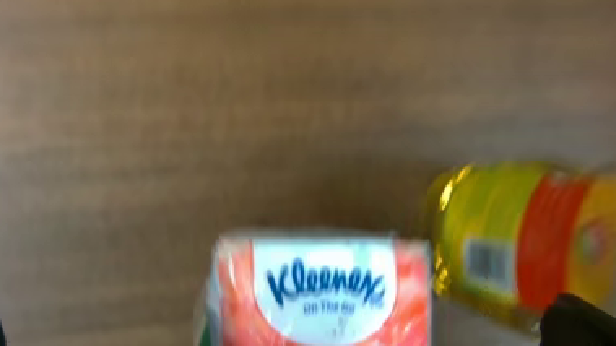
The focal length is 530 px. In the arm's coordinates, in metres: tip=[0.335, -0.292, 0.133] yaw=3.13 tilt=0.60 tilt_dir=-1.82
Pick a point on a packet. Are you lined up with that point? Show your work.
Packet: at (321, 304)
Spot straight below the gripper: (247, 300)
Offset right in the picture ≈ 0.017 m
Offset up in the picture ≈ -0.002 m
Picture right, in the arm's axes = (cos(yaw), sin(yaw)) = (cos(3.13), sin(3.13)) = (-1.000, 0.012)
Picture up, in the arm's axes = (-sin(yaw), cos(yaw)) = (-0.012, -1.000)
Move = offset right × picture right + offset up × picture up = 0.017 × (-1.000, 0.012) + (-0.002) × (-0.012, -1.000) = (-0.017, 0.002) m
New position = tip + move = (0.335, -0.292) + (-0.017, 0.002) = (0.318, -0.290) m
Distance to move = √((-0.017)² + 0.002²) = 0.017 m
Lined up (within 0.02 m)? 0.017 < 0.02, so yes
